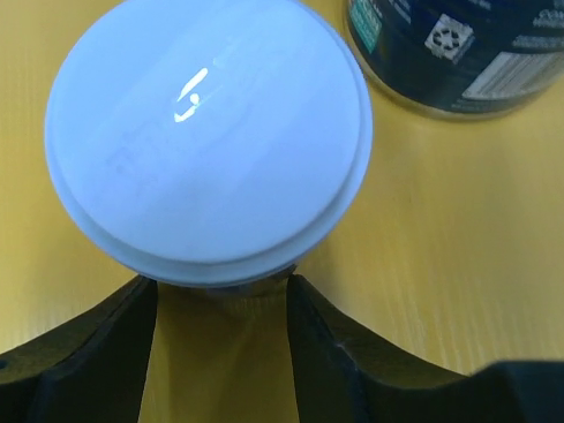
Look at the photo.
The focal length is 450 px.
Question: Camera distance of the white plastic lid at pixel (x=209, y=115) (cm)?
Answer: 8.4

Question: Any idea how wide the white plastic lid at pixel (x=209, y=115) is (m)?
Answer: 0.063

